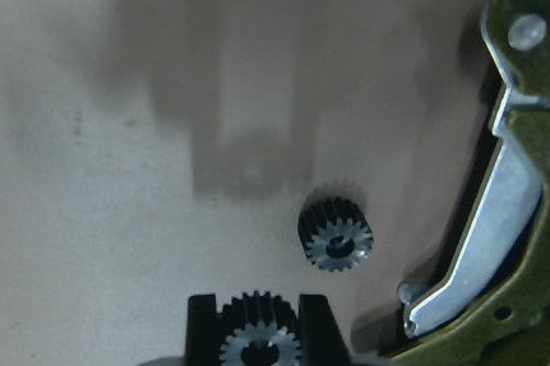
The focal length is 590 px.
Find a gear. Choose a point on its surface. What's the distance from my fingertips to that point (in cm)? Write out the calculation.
Where the fingertips would meet: pixel (257, 331), depth: about 16.0 cm
Gear: pixel (333, 231), depth: about 17.8 cm
Ahead = object depth - fingertip depth = 17.8 - 16.0 = 1.8 cm
Right of the fingertips: about 2.4 cm
Down from the fingertips: about -2.4 cm
Total distance = sqrt(ahead^2 + right^2 + down^2) = sqrt(1.8^2 + 2.4^2 + (-2.4)^2) = 3.8 cm
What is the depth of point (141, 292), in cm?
19.8
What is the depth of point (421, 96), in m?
0.17
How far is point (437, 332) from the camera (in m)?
0.20
